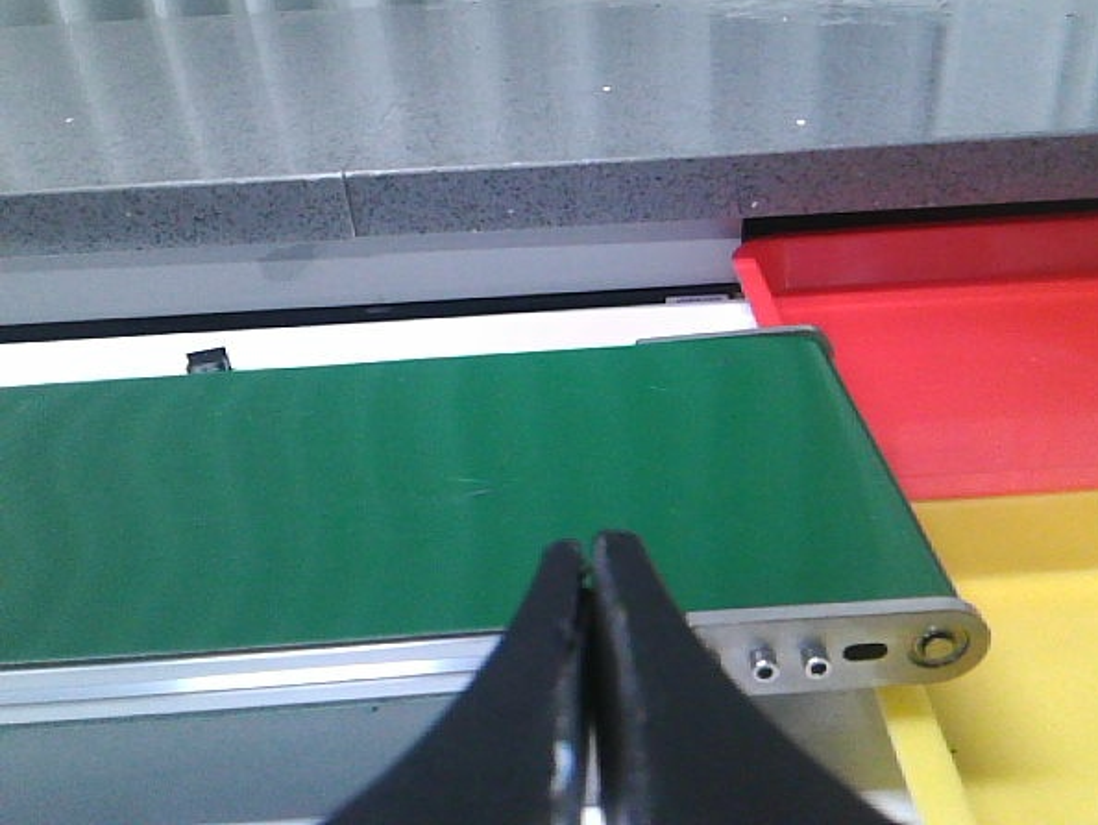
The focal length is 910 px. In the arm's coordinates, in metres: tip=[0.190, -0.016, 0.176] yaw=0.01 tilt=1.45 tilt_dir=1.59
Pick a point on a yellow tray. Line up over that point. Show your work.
Yellow tray: at (1061, 731)
Spot straight below the gripper: below the picture
Offset right in the picture ≈ 0.127 m
Offset up in the picture ≈ 0.109 m
Picture right, in the arm's axes = (cos(yaw), sin(yaw)) = (cos(0.01), sin(0.01)) = (1.000, 0.010)
Picture up, in the arm's axes = (-sin(yaw), cos(yaw)) = (-0.010, 1.000)
Move = offset right × picture right + offset up × picture up = 0.127 × (1.000, 0.010) + 0.109 × (-0.010, 1.000) = (0.126, 0.110) m
Target = tip + move = (0.190, -0.016) + (0.126, 0.110) = (0.316, 0.094) m
Distance to move = √(0.126² + 0.110²) = 0.167 m
Lined up before moving (within 0.02 m)? 0.167 ≥ 0.02, so no
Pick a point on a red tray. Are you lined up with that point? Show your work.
Red tray: at (1008, 352)
Spot straight below the gripper: below the picture
Offset right in the picture ≈ 0.202 m
Offset up in the picture ≈ 0.338 m
Picture right, in the arm's axes = (cos(yaw), sin(yaw)) = (cos(0.01), sin(0.01)) = (1.000, 0.010)
Picture up, in the arm's axes = (-sin(yaw), cos(yaw)) = (-0.010, 1.000)
Move = offset right × picture right + offset up × picture up = 0.202 × (1.000, 0.010) + 0.338 × (-0.010, 1.000) = (0.199, 0.340) m
Target = tip + move = (0.190, -0.016) + (0.199, 0.340) = (0.389, 0.324) m
Distance to move = √(0.199² + 0.340²) = 0.394 m
Lined up (within 0.02 m)? 0.394 ≥ 0.02, so no
